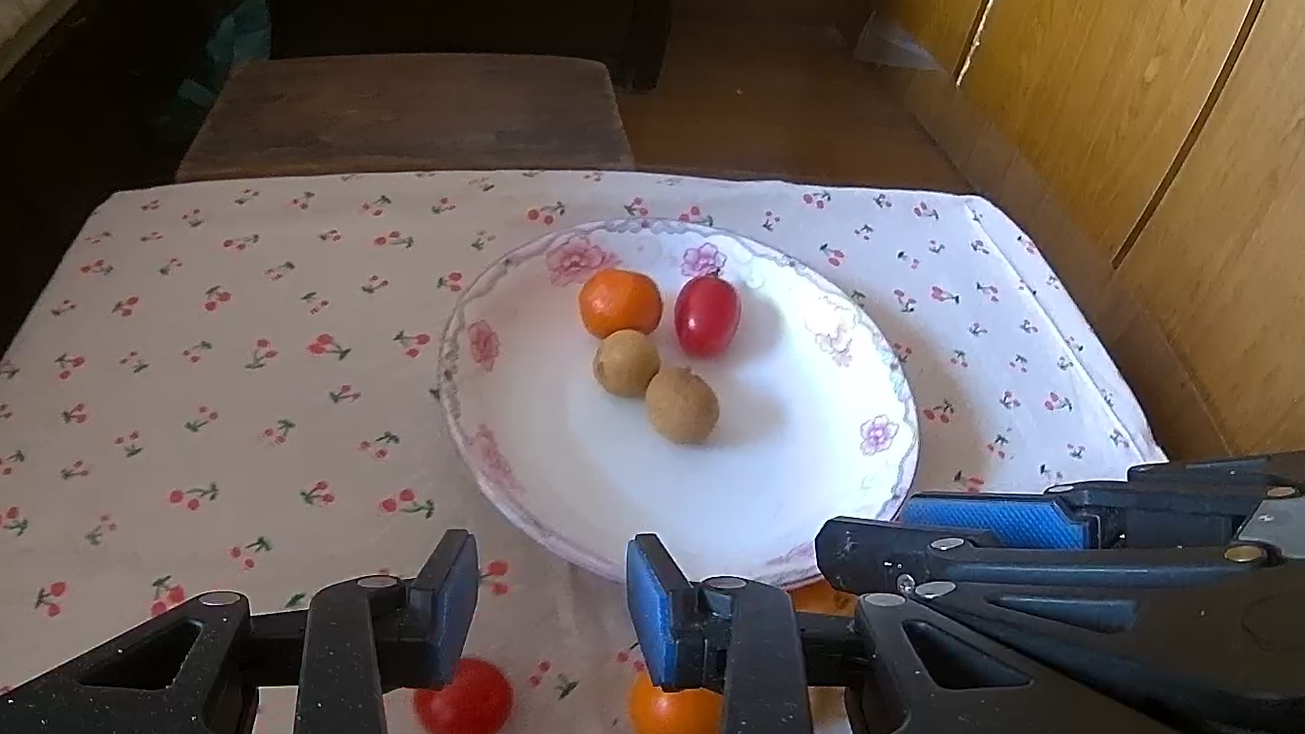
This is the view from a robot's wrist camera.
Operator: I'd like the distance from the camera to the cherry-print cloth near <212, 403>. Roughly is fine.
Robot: 0.27 m
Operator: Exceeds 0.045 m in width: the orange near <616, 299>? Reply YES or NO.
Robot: NO
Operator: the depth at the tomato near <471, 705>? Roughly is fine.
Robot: 0.19 m
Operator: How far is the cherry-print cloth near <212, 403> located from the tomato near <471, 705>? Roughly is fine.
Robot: 0.16 m
